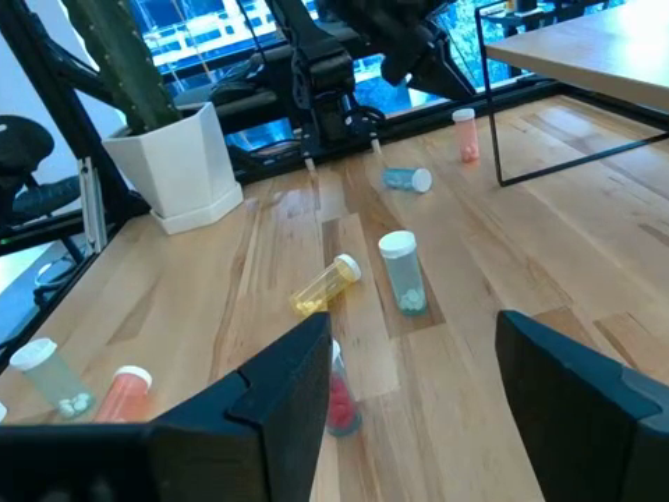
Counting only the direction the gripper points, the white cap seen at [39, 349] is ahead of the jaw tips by 17.8 cm.
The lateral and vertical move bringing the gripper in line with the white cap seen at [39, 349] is 25.4 cm to the left and 12.2 cm down.
